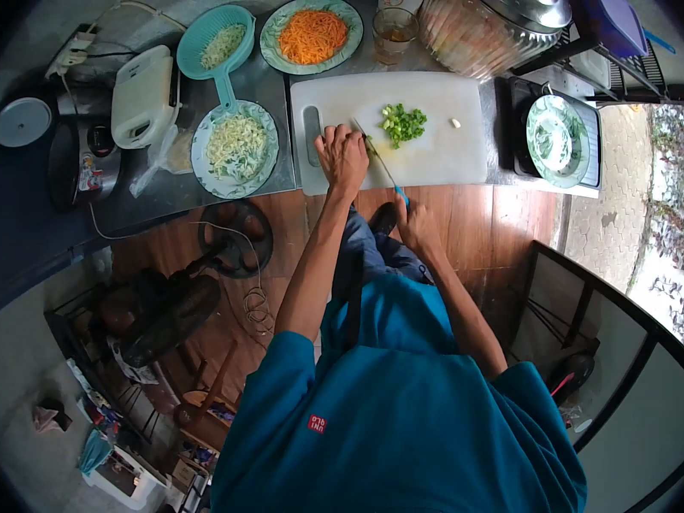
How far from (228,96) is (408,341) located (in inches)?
22.06

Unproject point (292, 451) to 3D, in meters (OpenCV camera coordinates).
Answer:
(-0.047, 0.181, 0.192)

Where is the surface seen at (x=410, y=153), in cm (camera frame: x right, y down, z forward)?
(13.7, -20.6, 48.6)

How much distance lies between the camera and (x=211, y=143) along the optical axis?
0.499 m

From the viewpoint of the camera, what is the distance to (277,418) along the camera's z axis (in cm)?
22.8

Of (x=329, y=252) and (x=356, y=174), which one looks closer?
(x=329, y=252)

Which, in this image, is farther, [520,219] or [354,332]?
[520,219]

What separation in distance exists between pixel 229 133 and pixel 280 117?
0.117 m

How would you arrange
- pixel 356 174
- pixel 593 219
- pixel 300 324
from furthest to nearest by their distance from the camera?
pixel 593 219 → pixel 356 174 → pixel 300 324

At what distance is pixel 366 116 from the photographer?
469mm

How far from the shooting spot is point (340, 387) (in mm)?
283

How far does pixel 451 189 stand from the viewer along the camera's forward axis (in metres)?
1.231

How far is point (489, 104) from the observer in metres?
0.430

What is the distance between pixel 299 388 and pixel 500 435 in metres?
0.225

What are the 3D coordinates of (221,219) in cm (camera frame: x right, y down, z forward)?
(-66.5, -20.8, 133.3)

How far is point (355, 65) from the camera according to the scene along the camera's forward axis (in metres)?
0.445

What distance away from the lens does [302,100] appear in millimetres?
466

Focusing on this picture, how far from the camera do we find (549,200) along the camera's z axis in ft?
3.816

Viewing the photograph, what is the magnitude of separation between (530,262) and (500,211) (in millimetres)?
370

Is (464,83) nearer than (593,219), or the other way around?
(464,83)

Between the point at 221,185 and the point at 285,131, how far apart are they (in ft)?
0.595

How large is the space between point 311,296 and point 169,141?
0.416 metres

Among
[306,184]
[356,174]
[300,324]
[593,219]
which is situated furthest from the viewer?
[593,219]
